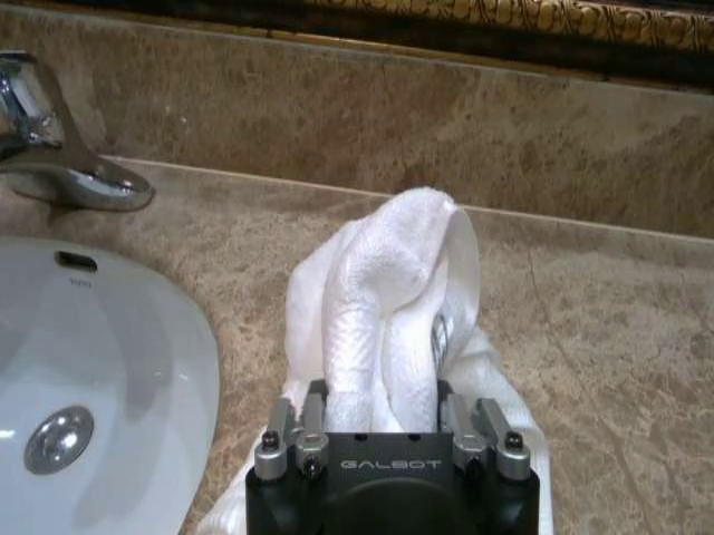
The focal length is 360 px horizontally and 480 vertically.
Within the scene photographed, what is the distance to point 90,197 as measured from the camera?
1.389ft

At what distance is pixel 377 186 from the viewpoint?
47.7cm

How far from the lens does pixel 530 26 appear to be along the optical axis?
14.98 inches

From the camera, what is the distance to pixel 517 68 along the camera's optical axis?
1.328 feet

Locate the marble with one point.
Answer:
(625, 336)

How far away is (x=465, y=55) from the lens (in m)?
0.403

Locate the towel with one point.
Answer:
(391, 278)

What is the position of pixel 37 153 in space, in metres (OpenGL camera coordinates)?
(-0.345, 0.099, -0.384)

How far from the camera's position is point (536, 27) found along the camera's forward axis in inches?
15.01

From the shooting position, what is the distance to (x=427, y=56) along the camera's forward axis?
1.322ft

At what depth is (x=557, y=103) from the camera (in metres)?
0.414
